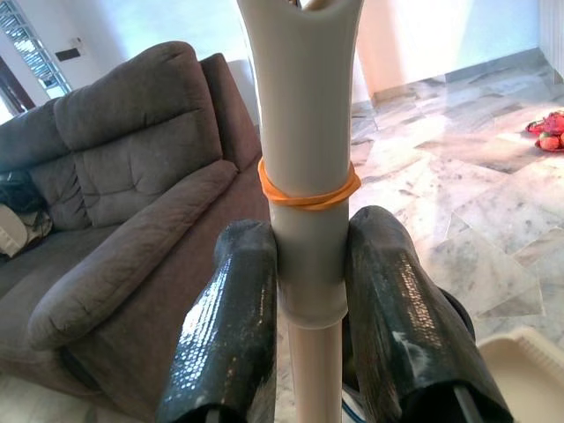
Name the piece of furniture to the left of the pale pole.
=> A brown sofa
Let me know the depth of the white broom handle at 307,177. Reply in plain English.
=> Somewhere near 8 cm.
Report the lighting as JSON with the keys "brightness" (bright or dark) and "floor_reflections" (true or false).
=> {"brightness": "bright", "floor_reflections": true}
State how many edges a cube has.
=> 12 edges
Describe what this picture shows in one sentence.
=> Two dark gripper fingers hold a pale pole with an orange band around it, in a room with a brown sofa and a marble-patterned floor.
